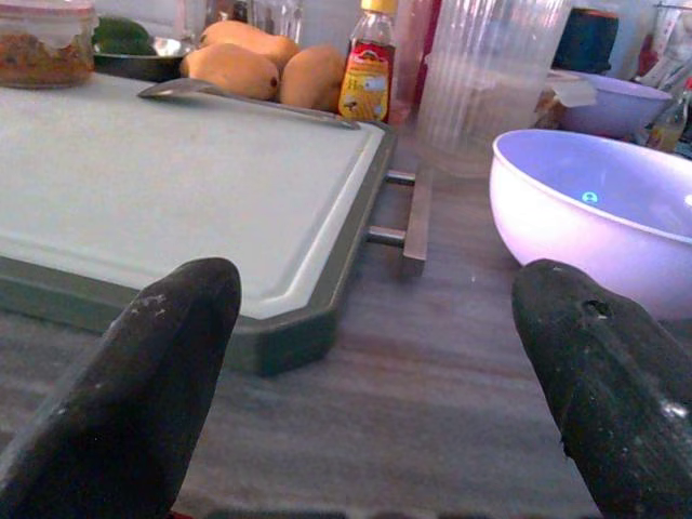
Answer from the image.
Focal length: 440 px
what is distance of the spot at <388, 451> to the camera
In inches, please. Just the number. 5.3
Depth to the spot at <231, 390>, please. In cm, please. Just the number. 14.8
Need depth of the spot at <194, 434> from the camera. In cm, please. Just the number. 7.5
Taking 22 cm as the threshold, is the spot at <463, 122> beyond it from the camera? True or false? true
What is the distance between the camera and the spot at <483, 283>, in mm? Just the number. 212
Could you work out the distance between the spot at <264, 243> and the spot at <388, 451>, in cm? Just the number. 10.0
